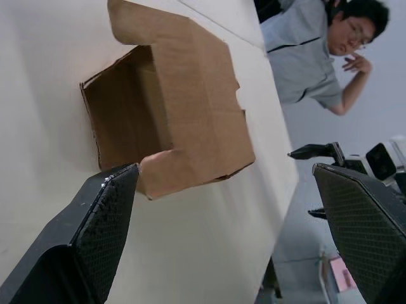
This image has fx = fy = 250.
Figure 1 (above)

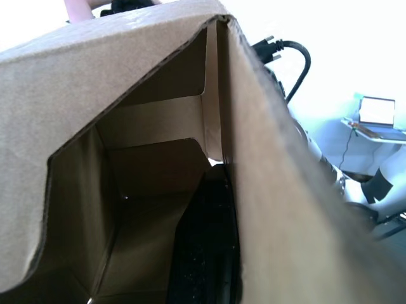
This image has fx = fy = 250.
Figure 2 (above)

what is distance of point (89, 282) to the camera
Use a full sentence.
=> Point (89, 282) is at a depth of 3.9 inches.
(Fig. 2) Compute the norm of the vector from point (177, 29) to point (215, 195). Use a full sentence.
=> Point (215, 195) lies at a distance from point (177, 29) of about 1.7 inches.
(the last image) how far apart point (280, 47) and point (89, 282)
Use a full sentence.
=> The actual distance between point (280, 47) and point (89, 282) is close to 8.4 inches.
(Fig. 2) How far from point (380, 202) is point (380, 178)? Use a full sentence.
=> The 3D distance between point (380, 178) and point (380, 202) comes to 1.3 inches.
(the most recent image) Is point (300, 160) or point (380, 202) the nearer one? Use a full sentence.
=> Out of point (300, 160) and point (380, 202), closest to the camera is point (300, 160).
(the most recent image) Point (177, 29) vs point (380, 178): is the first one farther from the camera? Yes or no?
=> no
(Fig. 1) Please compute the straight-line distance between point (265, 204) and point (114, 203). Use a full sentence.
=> The distance separating point (265, 204) and point (114, 203) is roughly 14.2 inches.
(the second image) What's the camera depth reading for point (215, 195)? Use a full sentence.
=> The depth at point (215, 195) is 2.7 inches.
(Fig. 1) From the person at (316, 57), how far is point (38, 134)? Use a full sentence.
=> The distance of the person at (316, 57) from point (38, 134) is about 39.0 inches.
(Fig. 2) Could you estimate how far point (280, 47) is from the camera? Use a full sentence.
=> The distance between the camera and point (280, 47) comes out to 8.4 inches.
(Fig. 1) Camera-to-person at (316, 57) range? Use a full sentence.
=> The person at (316, 57) lies at roughly 36.0 inches from the camera.
